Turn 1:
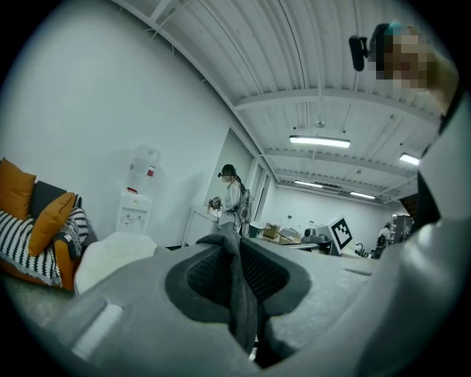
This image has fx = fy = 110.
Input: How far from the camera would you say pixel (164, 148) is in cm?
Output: 122 cm
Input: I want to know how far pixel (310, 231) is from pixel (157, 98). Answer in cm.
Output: 179 cm
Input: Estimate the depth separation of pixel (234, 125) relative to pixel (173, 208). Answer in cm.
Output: 84 cm
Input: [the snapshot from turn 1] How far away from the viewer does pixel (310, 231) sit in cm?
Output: 23 cm
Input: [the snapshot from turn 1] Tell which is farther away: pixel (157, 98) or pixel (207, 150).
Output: Pixel (207, 150)
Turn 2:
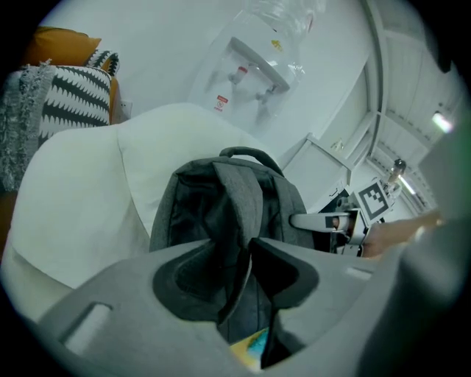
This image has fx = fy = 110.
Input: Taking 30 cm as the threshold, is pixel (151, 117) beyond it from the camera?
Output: No
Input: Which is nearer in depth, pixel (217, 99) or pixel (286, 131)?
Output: Pixel (217, 99)
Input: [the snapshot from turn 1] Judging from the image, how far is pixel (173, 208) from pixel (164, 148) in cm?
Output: 83 cm
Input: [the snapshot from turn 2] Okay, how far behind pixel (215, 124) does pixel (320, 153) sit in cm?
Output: 62 cm
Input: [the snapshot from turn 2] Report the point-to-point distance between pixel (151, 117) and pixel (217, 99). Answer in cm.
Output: 21 cm
